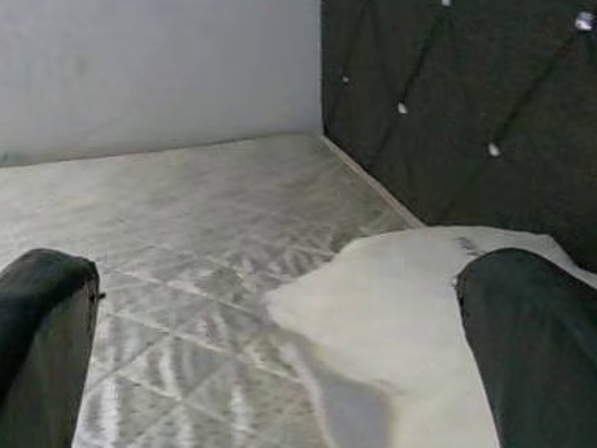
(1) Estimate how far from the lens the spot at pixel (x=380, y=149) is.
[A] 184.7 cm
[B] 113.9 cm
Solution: [B]
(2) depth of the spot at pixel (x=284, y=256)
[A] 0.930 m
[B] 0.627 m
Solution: [A]
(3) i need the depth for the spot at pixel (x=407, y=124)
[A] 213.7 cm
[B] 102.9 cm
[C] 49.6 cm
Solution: [B]
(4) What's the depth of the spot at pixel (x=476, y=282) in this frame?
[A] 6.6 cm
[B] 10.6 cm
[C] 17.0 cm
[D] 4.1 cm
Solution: [B]
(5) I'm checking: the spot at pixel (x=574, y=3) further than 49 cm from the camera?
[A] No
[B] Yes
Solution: [B]
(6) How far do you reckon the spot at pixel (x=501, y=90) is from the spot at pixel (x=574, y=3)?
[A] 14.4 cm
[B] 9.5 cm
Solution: [A]
